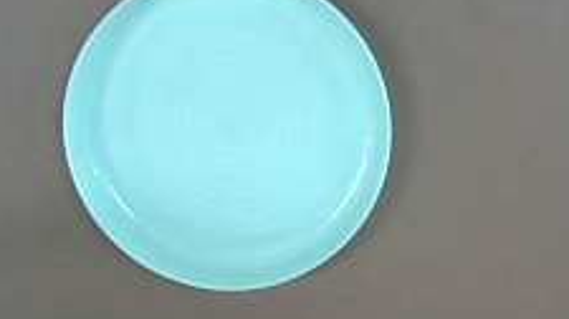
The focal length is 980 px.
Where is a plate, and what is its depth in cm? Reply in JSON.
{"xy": [223, 94], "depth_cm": 56.1}
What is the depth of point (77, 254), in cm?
58.1
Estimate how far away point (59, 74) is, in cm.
56.2
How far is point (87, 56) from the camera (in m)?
0.554
